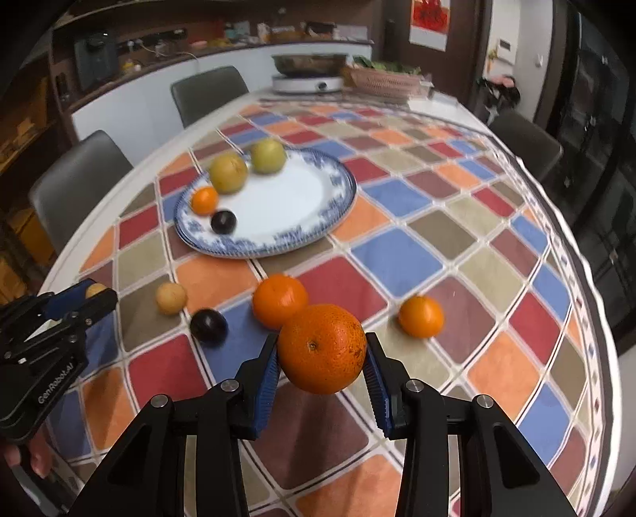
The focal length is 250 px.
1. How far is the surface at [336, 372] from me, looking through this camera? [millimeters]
That's 90 millimeters.
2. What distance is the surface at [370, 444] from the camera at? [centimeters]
Approximately 12.7 centimeters.
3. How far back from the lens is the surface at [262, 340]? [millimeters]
172 millimeters from the camera.
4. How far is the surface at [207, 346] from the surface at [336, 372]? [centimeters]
About 12.2 centimeters apart.
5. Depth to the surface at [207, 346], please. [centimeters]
Approximately 16.7 centimeters.
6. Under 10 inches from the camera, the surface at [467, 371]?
Yes.
